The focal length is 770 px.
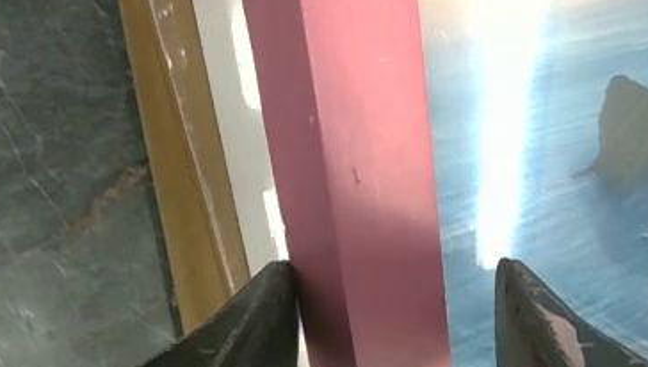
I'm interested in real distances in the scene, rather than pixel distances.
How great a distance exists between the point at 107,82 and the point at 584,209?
13.8 centimetres

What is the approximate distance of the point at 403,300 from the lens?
130mm

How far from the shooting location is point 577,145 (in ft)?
0.700

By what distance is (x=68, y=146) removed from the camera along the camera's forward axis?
16.1 centimetres

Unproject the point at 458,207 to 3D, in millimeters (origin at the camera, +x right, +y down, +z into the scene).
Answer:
(36, 6, 202)

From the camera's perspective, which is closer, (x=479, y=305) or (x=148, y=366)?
(x=148, y=366)

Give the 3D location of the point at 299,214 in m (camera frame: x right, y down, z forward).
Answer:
(-0.004, 0.005, 0.130)

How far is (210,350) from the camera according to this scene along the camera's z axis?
0.331 feet

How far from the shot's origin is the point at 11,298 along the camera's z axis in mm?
166

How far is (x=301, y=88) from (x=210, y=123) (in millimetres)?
59

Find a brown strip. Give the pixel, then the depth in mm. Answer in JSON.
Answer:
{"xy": [141, 56], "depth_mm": 161}

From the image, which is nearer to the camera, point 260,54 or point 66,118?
point 260,54

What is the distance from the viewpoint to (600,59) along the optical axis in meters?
0.207

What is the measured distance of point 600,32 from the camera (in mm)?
204

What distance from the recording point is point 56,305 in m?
0.170

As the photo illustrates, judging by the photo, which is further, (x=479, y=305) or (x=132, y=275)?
(x=479, y=305)

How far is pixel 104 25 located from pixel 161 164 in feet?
0.102
